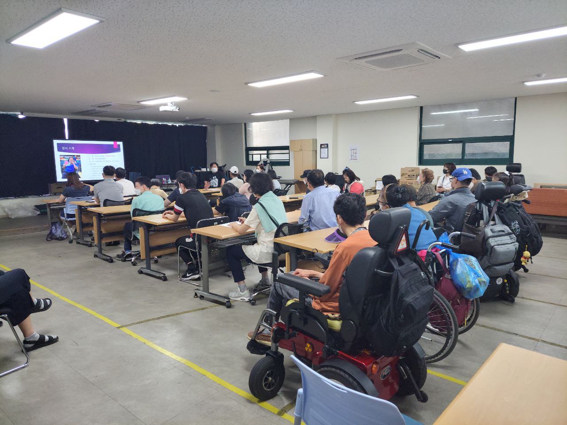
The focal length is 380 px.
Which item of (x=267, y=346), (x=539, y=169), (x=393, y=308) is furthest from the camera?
(x=539, y=169)

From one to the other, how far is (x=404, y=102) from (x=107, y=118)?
26.5 ft

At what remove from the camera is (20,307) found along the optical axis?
2756 millimetres

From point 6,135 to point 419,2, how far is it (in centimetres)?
1019

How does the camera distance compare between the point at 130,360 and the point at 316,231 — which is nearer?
the point at 130,360

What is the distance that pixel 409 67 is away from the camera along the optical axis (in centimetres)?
463

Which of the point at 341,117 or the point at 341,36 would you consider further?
the point at 341,117

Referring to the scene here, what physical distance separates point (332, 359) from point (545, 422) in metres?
1.07

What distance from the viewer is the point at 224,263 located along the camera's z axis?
4285 mm

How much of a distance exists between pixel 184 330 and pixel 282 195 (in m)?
4.90

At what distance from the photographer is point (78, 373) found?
8.63 feet

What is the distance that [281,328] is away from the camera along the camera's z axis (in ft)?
7.36

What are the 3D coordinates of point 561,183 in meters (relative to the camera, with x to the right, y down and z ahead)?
(5.25, -0.54, 7.14)

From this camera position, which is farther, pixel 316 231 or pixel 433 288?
pixel 316 231

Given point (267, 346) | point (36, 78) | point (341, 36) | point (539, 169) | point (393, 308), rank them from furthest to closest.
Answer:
point (539, 169) > point (36, 78) > point (341, 36) > point (267, 346) > point (393, 308)

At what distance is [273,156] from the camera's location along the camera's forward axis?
39.0 feet

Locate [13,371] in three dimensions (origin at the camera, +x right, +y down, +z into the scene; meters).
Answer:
(-1.90, 1.12, 2.66)

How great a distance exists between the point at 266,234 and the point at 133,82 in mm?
3360

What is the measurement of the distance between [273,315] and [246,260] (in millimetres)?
1770

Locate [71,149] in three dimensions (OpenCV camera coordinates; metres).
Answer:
(-5.67, -1.67, 10.09)

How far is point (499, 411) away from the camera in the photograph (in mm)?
1062

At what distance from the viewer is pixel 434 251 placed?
2.76m

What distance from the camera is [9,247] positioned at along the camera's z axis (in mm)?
6336
